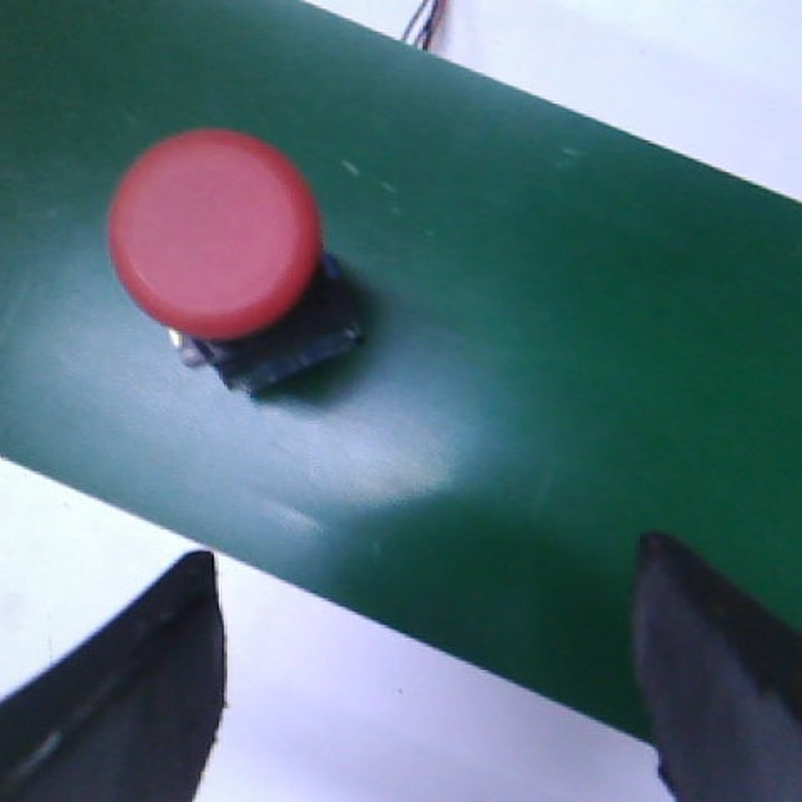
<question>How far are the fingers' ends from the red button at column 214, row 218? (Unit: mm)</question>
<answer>approx. 78mm</answer>
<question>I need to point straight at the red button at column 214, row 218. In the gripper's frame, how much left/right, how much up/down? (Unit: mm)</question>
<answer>left: 39mm, up: 47mm</answer>
